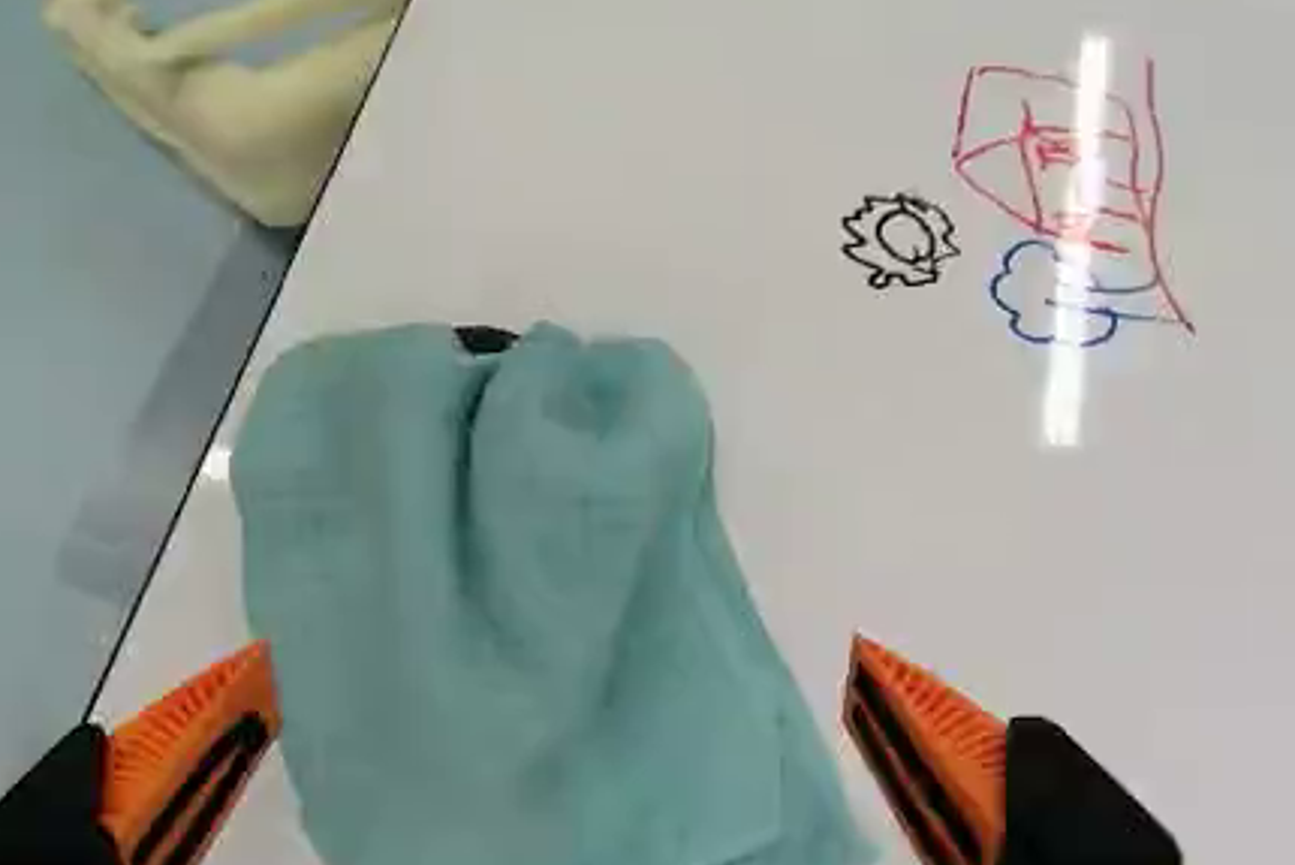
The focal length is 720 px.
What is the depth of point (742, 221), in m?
0.31
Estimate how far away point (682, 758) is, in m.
0.22
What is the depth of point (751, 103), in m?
0.34
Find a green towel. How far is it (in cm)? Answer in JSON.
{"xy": [561, 764], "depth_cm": 21.5}
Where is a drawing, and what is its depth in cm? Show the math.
Position in the image: (895, 230)
Edges: (844, 245), (949, 236)
Apparent size = √((949 − 844)² + (245 − 236)²) = 105 px
Actual size ≈ 4.7 cm
Depth = focal length × actual size ÷ apparent size = 720 × 4.7 ÷ 105 = 32.2 cm
